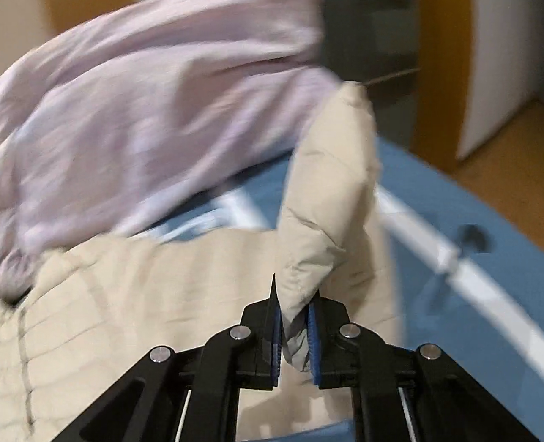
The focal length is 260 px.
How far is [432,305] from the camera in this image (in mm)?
168

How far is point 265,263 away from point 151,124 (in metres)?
0.19

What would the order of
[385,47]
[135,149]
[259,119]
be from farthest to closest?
[385,47] → [259,119] → [135,149]

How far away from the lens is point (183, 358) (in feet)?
0.23

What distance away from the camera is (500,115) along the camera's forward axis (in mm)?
1159

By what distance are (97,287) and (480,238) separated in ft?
1.31

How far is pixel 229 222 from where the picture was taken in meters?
0.28

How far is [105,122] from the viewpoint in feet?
0.78

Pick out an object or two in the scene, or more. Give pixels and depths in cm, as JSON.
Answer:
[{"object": "sleeve", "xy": [333, 195], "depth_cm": 9.8}]

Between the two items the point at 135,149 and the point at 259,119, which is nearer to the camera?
the point at 135,149

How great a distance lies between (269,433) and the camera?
11.8 centimetres

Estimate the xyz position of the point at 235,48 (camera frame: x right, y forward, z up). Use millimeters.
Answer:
(-49, 264, 207)

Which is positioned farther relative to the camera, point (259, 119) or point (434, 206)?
point (259, 119)

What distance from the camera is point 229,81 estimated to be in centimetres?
27.8

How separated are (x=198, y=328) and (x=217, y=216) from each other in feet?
0.47

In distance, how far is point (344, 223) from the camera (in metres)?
0.10

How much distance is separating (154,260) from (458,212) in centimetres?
31.0

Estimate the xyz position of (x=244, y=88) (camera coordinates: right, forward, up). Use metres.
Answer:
(-0.035, 0.286, 0.159)
